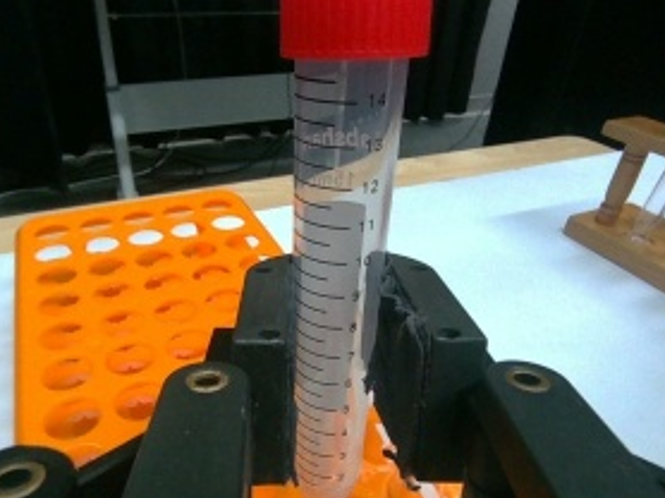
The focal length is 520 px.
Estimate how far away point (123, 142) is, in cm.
158.2
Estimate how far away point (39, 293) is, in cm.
22.7
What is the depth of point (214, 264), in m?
0.25
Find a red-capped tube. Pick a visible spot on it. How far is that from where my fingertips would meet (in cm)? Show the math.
Where the fingertips would meet: at (331, 317), depth ≈ 11.4 cm
Red-capped tube: at (345, 27), depth ≈ 5.9 cm
Ahead = object depth - fingertip depth = 5.9 - 11.4 = -5.5 cm
Right of the fingertips ≈ -0.3 cm
Down from the fingertips ≈ -3.7 cm
Total distance = √(ahead² + right² + down²) = √((-5.5)² + (-0.3)² + (-3.7)²) = 6.6 cm
